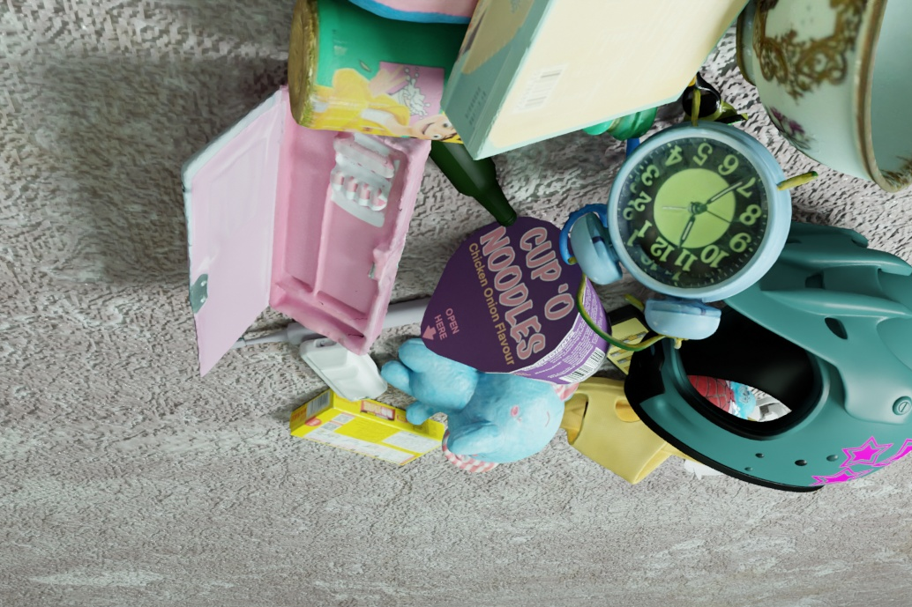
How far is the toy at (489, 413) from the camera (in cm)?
76.7
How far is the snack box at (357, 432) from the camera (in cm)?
86.3
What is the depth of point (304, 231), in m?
0.48
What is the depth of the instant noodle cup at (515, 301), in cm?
64.6
